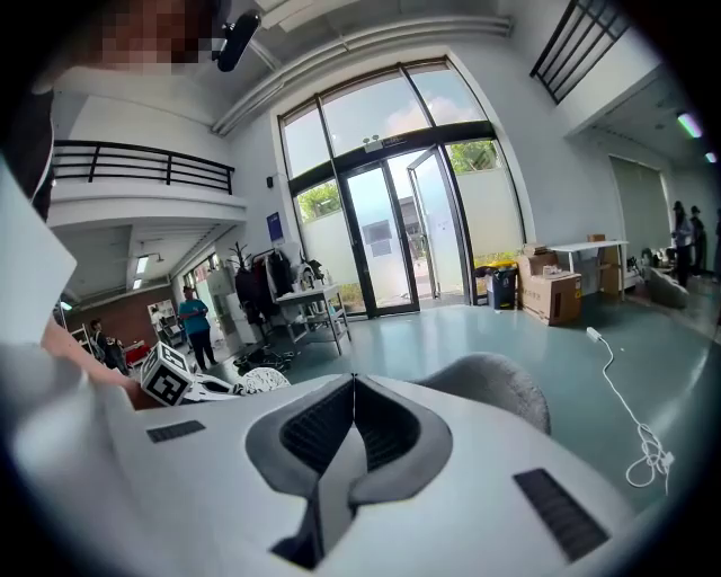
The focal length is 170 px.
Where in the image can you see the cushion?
(258, 380)

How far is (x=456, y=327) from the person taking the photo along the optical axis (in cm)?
183.3

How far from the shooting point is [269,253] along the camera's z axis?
8.658 feet

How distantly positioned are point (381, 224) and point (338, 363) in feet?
6.575

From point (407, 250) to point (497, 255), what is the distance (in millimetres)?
1340

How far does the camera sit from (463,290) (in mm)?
2294

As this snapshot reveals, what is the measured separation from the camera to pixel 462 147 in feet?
5.921

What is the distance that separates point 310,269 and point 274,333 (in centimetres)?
150.2

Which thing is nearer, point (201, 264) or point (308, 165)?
point (308, 165)

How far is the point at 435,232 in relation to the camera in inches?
88.93

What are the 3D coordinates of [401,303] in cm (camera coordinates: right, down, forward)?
(71.6, 17.6, 264.1)

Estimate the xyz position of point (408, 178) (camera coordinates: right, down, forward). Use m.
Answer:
(0.766, -1.679, 2.182)

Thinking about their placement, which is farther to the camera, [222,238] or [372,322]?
[222,238]

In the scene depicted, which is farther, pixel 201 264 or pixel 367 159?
pixel 201 264

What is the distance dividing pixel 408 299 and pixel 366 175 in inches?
80.75

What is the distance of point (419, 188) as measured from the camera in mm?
2172

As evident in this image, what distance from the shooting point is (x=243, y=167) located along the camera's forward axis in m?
2.618

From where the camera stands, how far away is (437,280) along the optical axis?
2.400 meters
